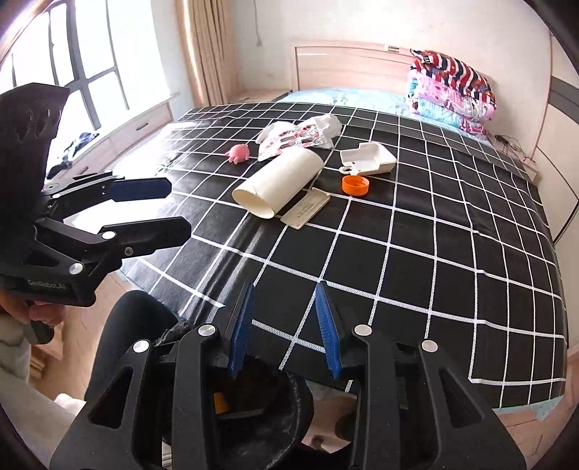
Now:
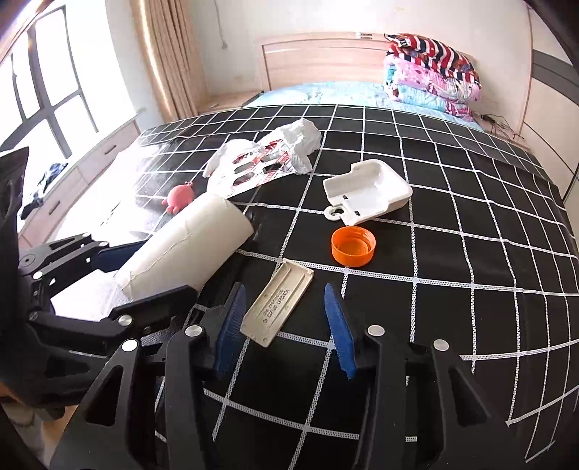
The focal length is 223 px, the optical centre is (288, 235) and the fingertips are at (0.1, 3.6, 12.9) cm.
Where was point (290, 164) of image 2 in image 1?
[320, 139]
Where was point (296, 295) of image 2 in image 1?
[318, 206]
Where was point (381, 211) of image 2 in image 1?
[374, 170]
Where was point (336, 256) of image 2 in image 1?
[344, 188]
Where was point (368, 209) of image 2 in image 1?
[366, 168]
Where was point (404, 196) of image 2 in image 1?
[391, 162]
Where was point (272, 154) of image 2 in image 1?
[307, 133]
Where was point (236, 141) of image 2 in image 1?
[281, 122]
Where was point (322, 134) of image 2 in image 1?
[342, 126]
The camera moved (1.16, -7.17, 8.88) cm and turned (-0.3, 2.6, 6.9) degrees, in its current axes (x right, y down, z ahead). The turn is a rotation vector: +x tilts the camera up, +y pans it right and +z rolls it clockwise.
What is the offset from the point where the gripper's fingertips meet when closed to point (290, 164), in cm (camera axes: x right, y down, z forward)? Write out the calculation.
In image 1: (320, 139)
Lens distortion: too large to triangulate
Estimated depth ≈ 19.1 cm
Right of the camera ≈ 0.2 cm
Down from the camera ≈ -6.4 cm
Offset = (right, down, depth) - fingertips = (0.2, -6.4, 19.1) - (0.1, 3.6, 12.9) = (0.1, -10.0, 6.2) cm
Between the fingers? no
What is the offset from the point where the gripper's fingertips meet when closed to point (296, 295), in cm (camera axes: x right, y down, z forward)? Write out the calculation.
In image 1: (318, 206)
Lens distortion: small
Without the rotation = (318, 206) rotated by (0.3, -2.6, -6.9) degrees = (304, 202)
Shift in y = 202 - 295 = -93 px
Pixels from centre = 202 - 235 = -33 px
Depth = (focal length * move down - pixels from centre * move ahead) / shift = (223 * (-7.17) - (-33) * 8.88) / (-93) = (-1598.91 - (-293.04)) / (-93) = -1305.87 / (-93) = 14.0 cm
Right of the camera = (x - centre x) * depth / focal length = (296 - 288) * 14.0 / 223 = 0.5 cm
Down from the camera = (y - centre y) * depth / focal length = (295 - 235) * 14.0 / 223 = 3.8 cm
Offset = (right, down, depth) - fingertips = (0.5, 3.8, 14.0) - (0.1, 3.6, 12.9) = (0.4, 0.2, 1.1) cm
Between the fingers? maybe
